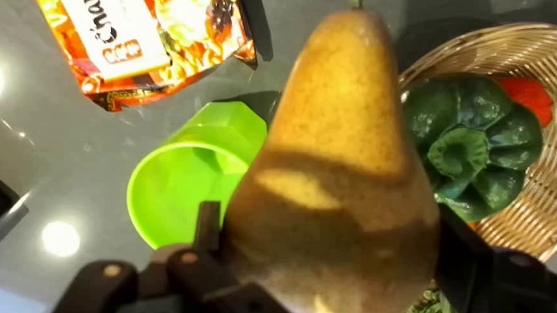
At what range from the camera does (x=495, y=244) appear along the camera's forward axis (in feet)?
1.211

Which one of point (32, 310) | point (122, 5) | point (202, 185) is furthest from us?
point (32, 310)

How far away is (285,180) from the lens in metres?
0.134

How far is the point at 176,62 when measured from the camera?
32.2 centimetres

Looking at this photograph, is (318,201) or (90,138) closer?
(318,201)

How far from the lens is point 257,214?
13.5cm

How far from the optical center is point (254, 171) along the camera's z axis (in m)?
0.143

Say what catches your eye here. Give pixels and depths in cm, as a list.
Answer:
- food packet [143, 24]: 31.3 cm
- green pepper [469, 146]: 25.5 cm
- green cup [175, 194]: 33.4 cm

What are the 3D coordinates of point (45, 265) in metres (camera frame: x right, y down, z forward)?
(-0.237, 0.111, 0.457)

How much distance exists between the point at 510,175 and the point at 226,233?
17.8cm

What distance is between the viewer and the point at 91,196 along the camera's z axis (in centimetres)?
41.5

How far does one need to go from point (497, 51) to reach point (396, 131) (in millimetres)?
197

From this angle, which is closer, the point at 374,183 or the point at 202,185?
the point at 374,183

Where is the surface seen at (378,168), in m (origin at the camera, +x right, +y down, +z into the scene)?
(0.027, 0.003, 0.132)

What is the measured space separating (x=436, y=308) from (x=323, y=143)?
293 mm

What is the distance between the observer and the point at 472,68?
318mm

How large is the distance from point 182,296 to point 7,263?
44.3 cm

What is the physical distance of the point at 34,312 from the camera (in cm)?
48.8
